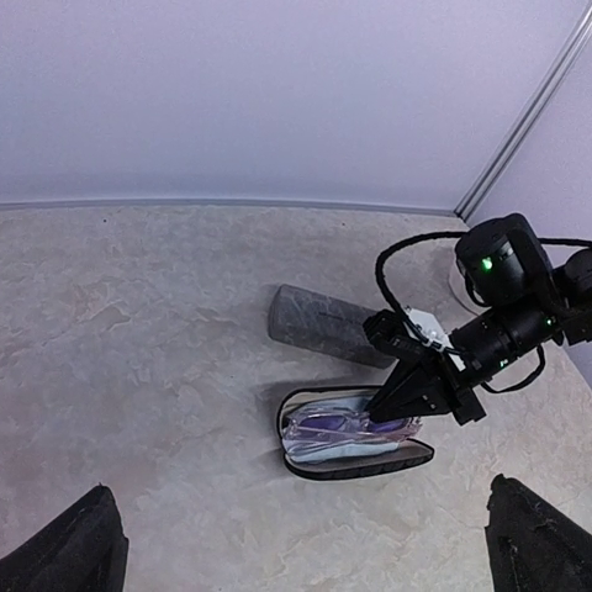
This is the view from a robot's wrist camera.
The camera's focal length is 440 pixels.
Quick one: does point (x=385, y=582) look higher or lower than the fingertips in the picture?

Point (x=385, y=582) is lower in the picture.

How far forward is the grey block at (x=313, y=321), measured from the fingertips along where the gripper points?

Something like 37 cm.

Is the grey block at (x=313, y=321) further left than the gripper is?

no

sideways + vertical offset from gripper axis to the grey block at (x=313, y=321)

Move 2 cm right and 16 cm down.

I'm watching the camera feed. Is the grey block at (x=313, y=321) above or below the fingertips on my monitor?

In the photo, the grey block at (x=313, y=321) is above the fingertips.

